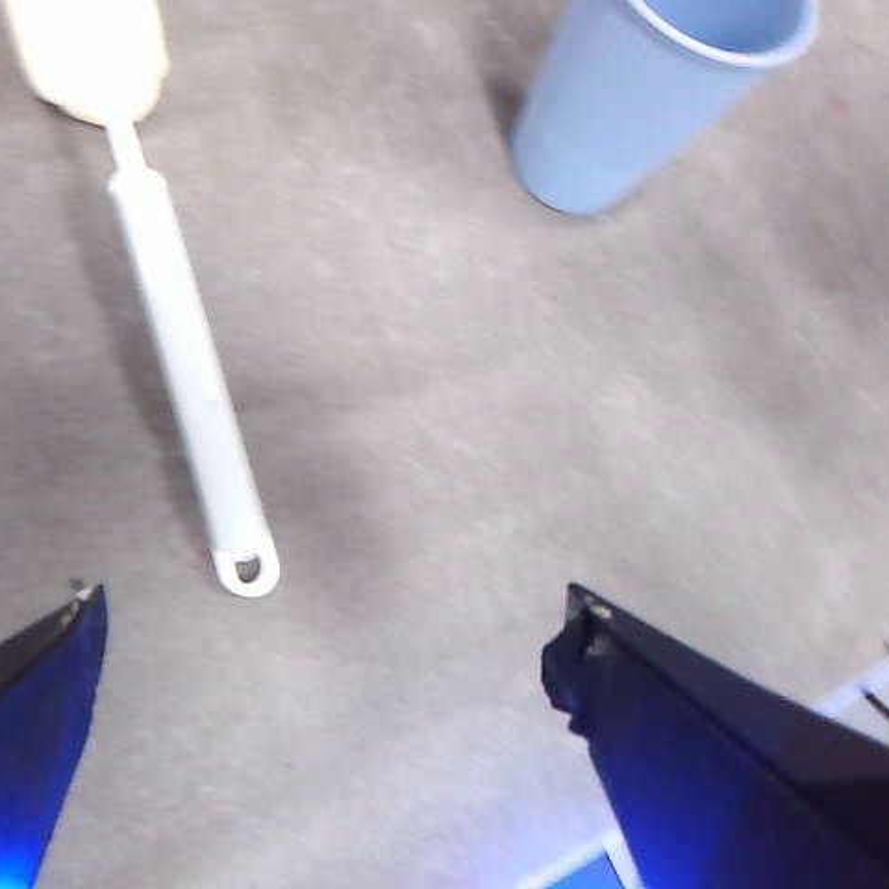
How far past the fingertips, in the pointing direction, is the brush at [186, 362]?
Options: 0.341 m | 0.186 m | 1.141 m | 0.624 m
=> 0.186 m
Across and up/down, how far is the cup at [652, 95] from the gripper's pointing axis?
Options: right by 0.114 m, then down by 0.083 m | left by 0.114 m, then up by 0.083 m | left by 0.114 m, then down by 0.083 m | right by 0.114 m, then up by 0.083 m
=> right by 0.114 m, then up by 0.083 m
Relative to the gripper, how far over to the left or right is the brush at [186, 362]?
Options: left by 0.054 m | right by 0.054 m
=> left by 0.054 m
